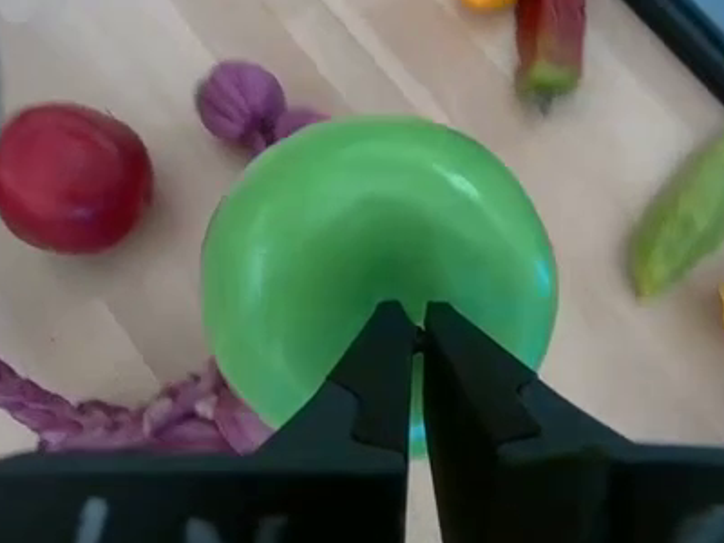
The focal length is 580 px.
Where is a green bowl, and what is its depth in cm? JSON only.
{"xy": [379, 279], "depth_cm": 11.1}
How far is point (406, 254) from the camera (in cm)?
11.1
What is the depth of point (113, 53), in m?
0.372
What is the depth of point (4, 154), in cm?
28.2
